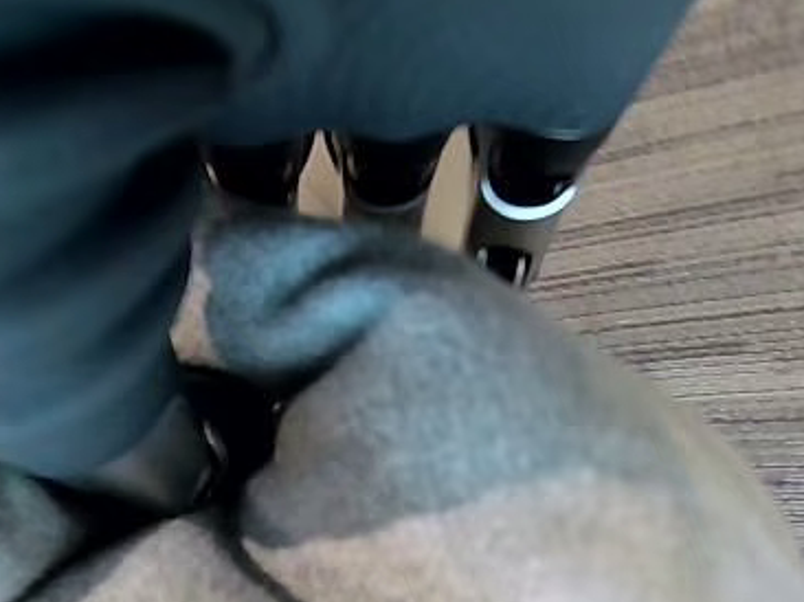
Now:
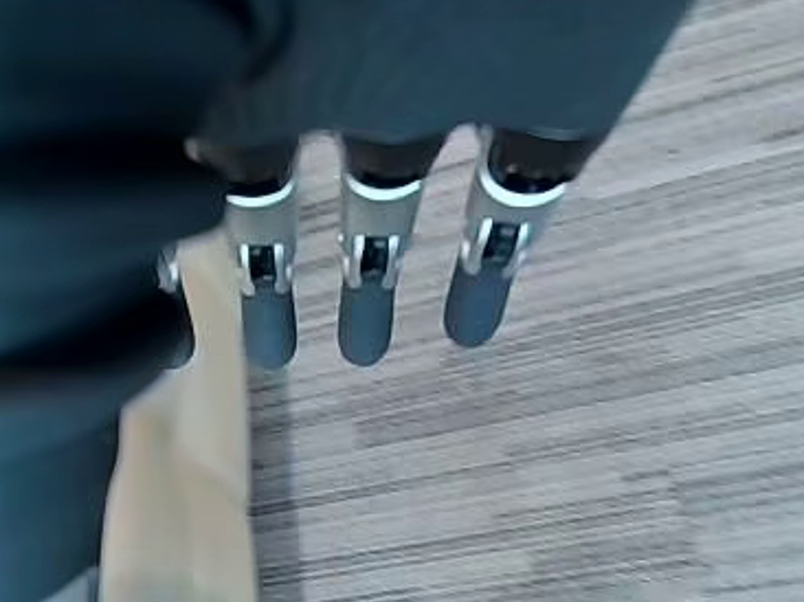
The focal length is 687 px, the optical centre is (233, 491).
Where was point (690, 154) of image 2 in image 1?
out of view
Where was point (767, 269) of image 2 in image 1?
out of view
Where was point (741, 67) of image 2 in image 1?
out of view
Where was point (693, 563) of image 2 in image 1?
out of view
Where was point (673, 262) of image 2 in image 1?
out of view
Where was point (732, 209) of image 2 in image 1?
out of view
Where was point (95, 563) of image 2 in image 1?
on the gripper
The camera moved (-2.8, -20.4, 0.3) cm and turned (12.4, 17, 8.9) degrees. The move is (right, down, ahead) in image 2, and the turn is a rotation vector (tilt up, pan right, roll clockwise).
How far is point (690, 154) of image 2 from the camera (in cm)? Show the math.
Same point in image 1: out of view, so can't triangulate
Depth by eye ≈ 69.1 cm
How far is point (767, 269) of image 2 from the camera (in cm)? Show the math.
Same point in image 1: out of view, so can't triangulate
Depth by eye ≈ 63.1 cm
